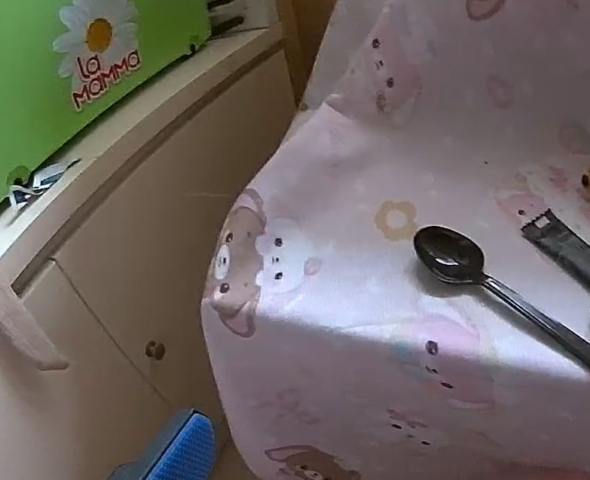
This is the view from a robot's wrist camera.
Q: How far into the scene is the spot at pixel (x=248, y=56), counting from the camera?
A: The depth of the spot at pixel (x=248, y=56) is 0.562m.
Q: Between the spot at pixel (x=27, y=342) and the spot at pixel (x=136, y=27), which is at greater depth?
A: Seen from the camera, of the spot at pixel (x=27, y=342) and the spot at pixel (x=136, y=27) the further one is the spot at pixel (x=136, y=27).
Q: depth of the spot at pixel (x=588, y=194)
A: The range from the camera to the spot at pixel (x=588, y=194) is 0.235m.
